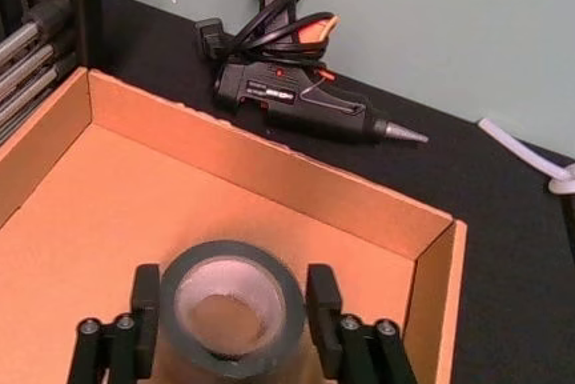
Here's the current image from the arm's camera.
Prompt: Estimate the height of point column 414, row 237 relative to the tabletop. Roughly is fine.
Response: Approximately 18 mm.

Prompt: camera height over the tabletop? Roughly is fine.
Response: Approximately 231 mm.

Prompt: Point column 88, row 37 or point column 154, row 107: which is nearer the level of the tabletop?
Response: Point column 154, row 107.

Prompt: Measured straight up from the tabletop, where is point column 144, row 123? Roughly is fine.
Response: Approximately 20 mm.

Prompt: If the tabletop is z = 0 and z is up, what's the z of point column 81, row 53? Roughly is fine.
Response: Approximately 51 mm.

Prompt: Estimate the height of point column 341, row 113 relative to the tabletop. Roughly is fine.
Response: Approximately 23 mm.

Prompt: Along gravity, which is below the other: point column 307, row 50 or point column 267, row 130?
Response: Point column 267, row 130.

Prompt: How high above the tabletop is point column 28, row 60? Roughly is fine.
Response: Approximately 66 mm.

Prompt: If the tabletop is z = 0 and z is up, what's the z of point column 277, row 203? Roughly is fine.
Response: Approximately 0 mm.

